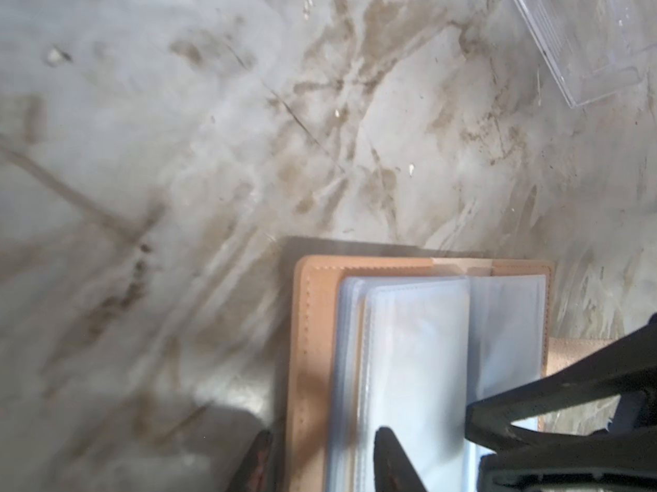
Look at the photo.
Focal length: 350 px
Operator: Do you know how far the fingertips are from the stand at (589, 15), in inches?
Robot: It measures 10.8 inches.
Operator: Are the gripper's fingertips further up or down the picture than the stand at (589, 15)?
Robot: In the picture, the gripper's fingertips appear further down.
